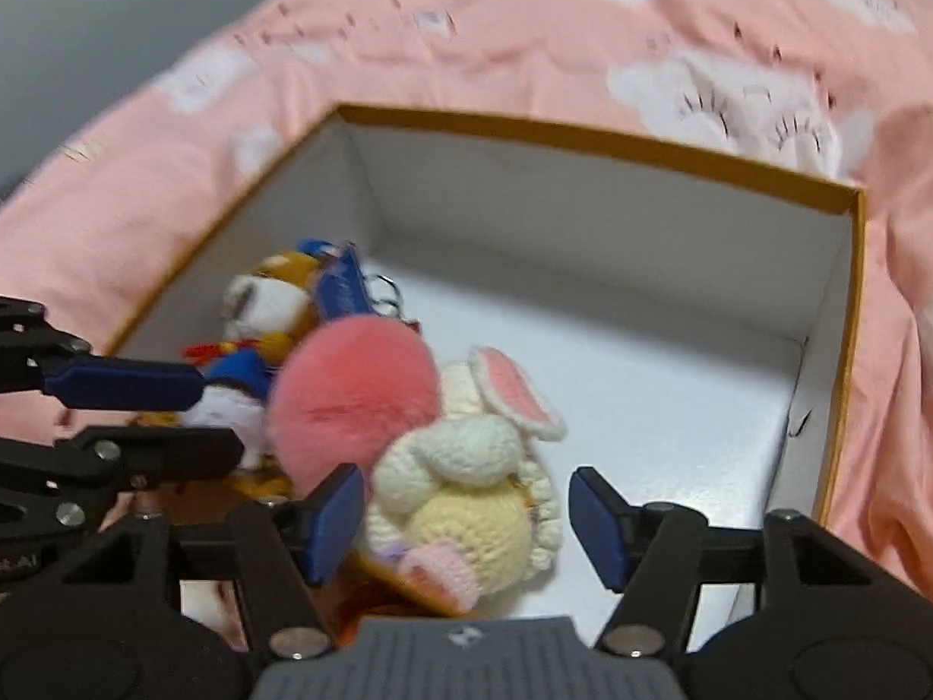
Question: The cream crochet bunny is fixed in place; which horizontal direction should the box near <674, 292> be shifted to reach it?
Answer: left

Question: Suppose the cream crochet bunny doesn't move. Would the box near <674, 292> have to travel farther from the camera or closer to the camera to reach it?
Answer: closer

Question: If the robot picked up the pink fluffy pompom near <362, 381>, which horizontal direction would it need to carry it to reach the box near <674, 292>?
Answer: right

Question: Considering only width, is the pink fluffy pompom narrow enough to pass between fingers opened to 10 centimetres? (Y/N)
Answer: Y

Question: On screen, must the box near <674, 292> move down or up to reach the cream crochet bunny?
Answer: down

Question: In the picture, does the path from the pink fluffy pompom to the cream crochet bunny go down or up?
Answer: down

